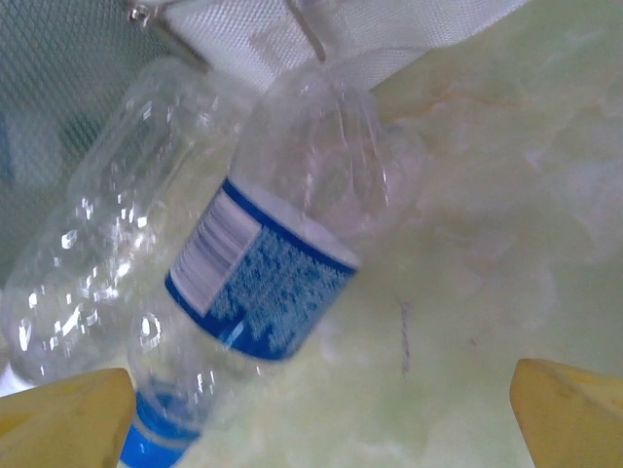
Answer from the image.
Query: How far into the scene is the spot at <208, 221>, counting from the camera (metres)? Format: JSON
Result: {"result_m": 0.121}
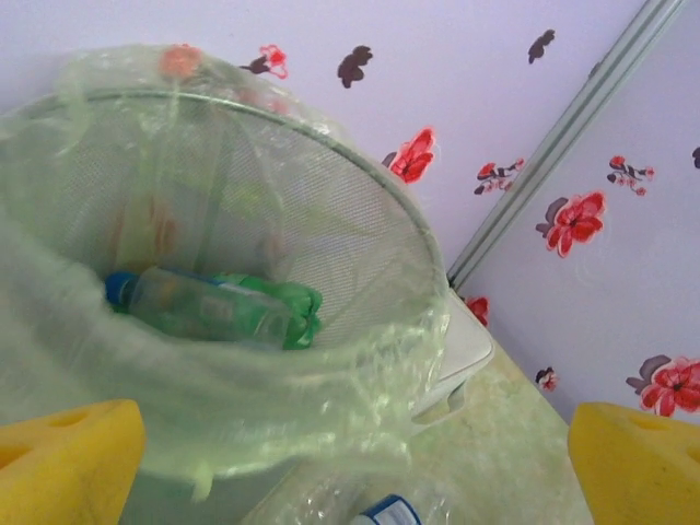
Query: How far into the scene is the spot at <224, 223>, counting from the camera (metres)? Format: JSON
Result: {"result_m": 0.410}
